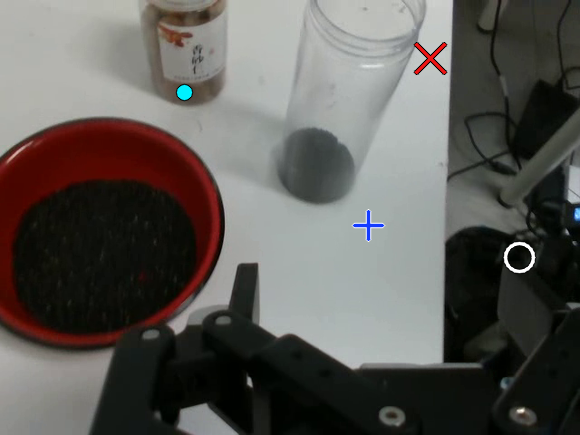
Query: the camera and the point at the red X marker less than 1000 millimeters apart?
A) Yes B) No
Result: A)
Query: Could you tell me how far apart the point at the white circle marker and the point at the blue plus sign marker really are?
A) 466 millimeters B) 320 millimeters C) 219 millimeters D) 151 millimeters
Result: A)
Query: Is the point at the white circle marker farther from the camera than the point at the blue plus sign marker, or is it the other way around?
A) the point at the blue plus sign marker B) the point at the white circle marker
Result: B)
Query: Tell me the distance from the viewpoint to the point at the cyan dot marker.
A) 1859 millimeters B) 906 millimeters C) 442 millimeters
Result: C)
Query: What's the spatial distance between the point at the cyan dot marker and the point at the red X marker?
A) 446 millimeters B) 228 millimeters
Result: B)
